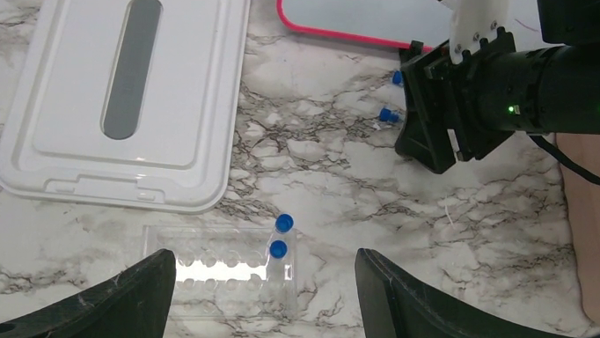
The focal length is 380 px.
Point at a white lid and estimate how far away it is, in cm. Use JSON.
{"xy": [118, 138], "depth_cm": 36.2}
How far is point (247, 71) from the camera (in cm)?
41.3
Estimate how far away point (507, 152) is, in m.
0.42
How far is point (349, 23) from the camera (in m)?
0.41
